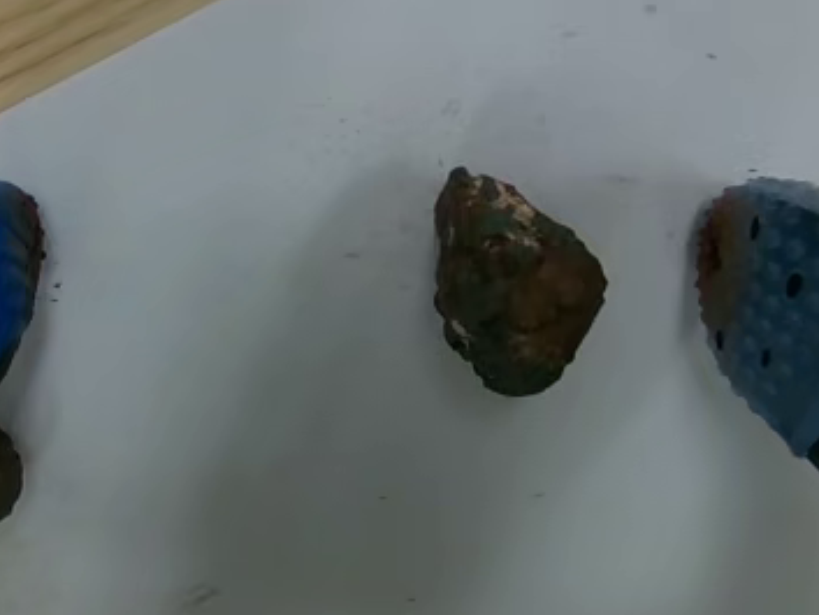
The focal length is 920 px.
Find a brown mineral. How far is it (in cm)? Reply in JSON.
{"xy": [520, 288], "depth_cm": 10.0}
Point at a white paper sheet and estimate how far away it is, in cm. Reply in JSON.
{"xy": [293, 546], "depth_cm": 13.1}
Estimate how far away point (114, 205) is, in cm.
11.8
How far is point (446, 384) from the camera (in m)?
0.124
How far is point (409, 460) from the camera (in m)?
0.127
